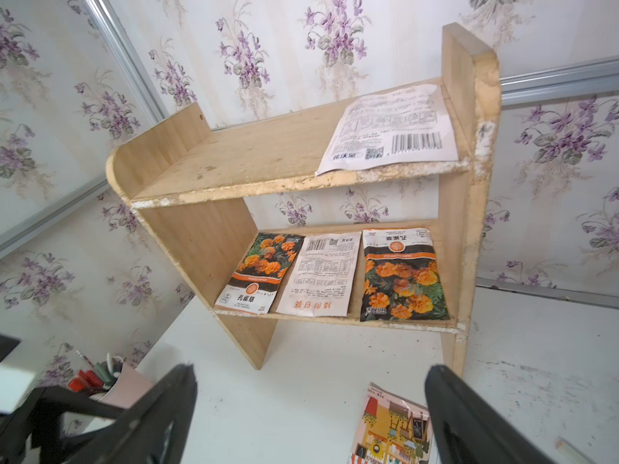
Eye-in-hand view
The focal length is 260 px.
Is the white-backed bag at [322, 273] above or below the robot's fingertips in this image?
In the image, the white-backed bag at [322, 273] is above the robot's fingertips.
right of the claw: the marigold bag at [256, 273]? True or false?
False.
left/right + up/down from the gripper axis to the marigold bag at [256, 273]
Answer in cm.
To line the gripper up with the marigold bag at [256, 273] in its own frame, it should move 9.3 centimetres to the left and 19.3 centimetres down.
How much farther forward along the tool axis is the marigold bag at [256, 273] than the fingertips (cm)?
Looks like 33.5 centimetres.
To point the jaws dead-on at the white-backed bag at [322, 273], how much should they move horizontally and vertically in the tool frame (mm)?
Go 25 millimetres to the right and 166 millimetres down.
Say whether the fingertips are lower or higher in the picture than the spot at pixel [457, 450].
The fingertips are higher in the picture.
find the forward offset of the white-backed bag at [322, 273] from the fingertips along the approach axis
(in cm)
Approx. 29.8 centimetres.
